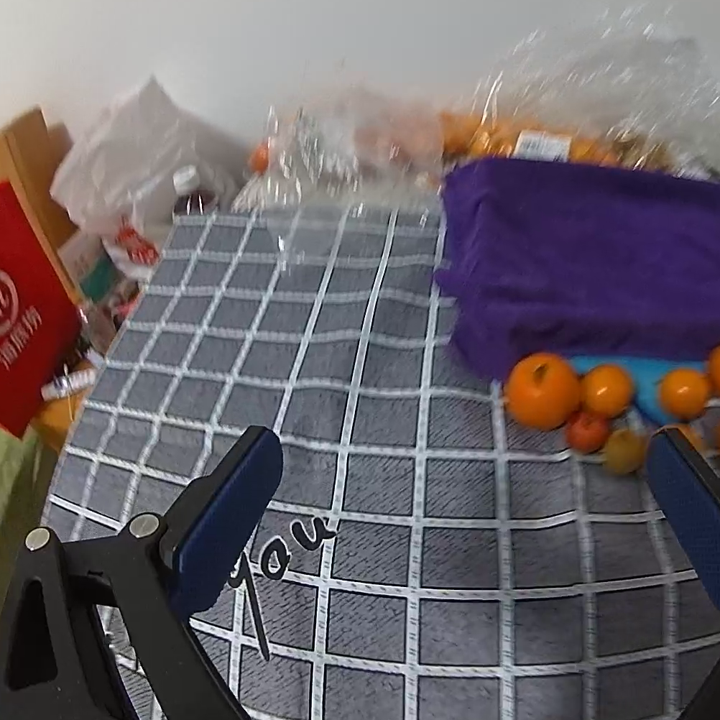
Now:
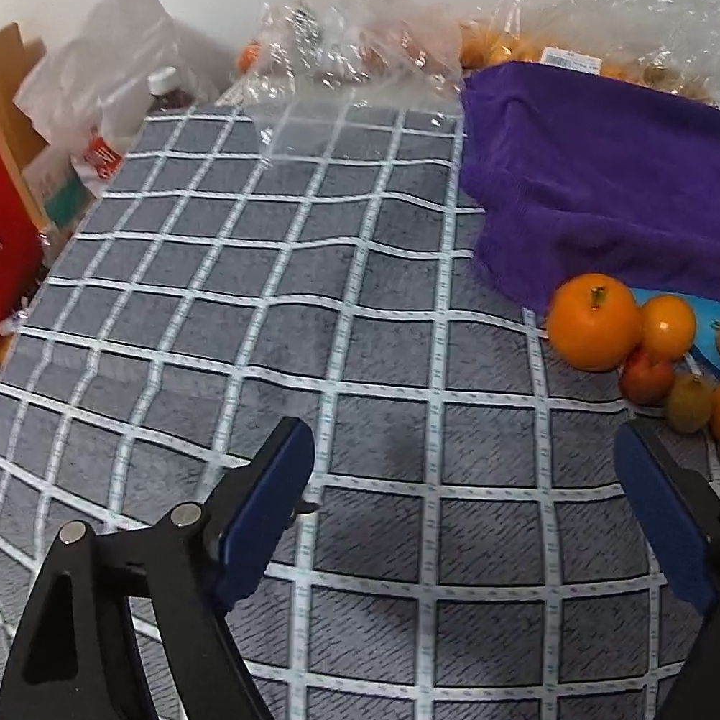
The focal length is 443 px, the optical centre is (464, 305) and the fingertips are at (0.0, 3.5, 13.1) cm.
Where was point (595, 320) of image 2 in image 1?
[539, 392]
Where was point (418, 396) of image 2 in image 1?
[407, 453]
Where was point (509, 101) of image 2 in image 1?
[481, 201]
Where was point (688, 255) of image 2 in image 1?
[628, 327]
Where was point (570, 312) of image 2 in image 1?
[520, 386]
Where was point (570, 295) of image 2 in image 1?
[521, 373]
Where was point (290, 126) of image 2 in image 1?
[300, 230]
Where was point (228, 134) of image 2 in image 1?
[248, 239]
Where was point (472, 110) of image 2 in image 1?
[450, 211]
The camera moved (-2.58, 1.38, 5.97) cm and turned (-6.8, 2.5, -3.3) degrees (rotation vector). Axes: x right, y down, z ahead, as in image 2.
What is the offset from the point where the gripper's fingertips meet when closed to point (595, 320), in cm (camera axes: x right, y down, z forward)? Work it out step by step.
Same point in image 1: (539, 392)
Lens distortion: small
Corrected for the turn = (539, 392) rotated by (6.8, -2.5, 3.3) degrees = (515, 342)
Parallax in x = 515 - 595 = -80 px
Pixels from centre = 515 - 464 = 51 px
Depth = (focal length * move right - pixels from centre * move ahead) / parallax = (443 * (-2.58) - 51 * 5.97) / (-80) = (-1142.94 - 304.47) / (-80) = -1447.41 / (-80) = 18.1 cm
Right of the camera ~ 5.5 cm
Down from the camera ~ 0.7 cm
From the fingertips = (right, down, depth) - fingertips = (5.5, 0.7, 18.1) - (0.0, 3.5, 13.1) = (5.5, -2.8, 5.0) cm
Between the fingers? no
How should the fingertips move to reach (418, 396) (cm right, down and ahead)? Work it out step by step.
Same point in image 1: (407, 453)
Lens distortion: too large to triangulate
Depth by eye ~ 17.2 cm
Right of the camera = (x - centre x) * depth / focal length = (418 - 464) * 17.2 / 443 = -1.8 cm
Down from the camera = (y - centre y) * depth / focal length = (396 - 305) * 17.2 / 443 = 3.5 cm
From the fingertips = (right, down, depth) - fingertips = (-1.8, 3.5, 17.2) - (0.0, 3.5, 13.1) = (-1.8, 0.0, 4.1) cm
Between the fingers? no
